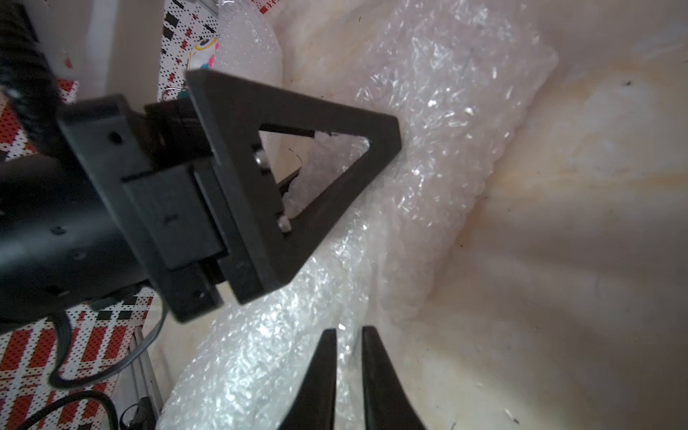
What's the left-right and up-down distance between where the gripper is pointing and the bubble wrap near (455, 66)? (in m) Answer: Right: 0.047 metres / up: 0.094 metres
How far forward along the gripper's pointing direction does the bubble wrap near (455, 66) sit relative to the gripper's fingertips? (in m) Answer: Around 0.060 metres
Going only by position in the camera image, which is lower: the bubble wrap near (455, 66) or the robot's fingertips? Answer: The robot's fingertips
